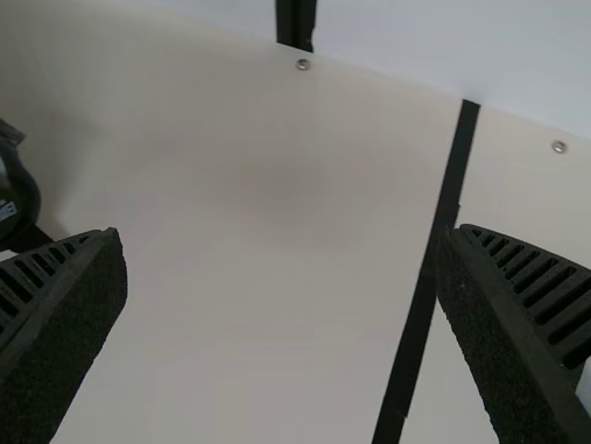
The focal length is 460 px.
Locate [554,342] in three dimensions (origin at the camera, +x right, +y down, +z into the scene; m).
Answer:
(0.043, 0.020, 0.074)

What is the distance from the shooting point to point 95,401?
0.324 meters

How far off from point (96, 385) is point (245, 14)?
13.83 inches

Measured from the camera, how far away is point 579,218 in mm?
388

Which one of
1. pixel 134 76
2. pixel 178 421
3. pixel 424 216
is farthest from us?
pixel 134 76

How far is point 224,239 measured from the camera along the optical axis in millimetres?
375

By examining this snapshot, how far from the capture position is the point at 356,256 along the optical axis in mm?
371

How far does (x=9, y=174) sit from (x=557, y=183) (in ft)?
1.453

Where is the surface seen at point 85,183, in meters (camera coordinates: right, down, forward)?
(-0.177, -0.033, 0.392)

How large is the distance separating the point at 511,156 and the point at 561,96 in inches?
2.63

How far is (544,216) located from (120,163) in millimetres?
372

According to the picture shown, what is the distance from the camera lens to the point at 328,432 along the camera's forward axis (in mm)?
319

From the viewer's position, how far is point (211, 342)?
342 millimetres

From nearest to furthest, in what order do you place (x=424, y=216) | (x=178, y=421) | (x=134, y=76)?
(x=178, y=421) < (x=424, y=216) < (x=134, y=76)

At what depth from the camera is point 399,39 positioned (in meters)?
0.404

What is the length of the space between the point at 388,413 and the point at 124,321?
0.204 metres

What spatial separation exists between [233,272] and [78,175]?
0.161 m

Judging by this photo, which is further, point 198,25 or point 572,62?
point 198,25

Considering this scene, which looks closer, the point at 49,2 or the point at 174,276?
the point at 174,276

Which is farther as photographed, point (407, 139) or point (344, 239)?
point (407, 139)

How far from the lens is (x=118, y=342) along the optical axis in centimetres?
34.0

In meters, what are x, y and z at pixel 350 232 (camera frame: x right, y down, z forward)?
(0.046, 0.009, 0.379)

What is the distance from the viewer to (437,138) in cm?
41.9
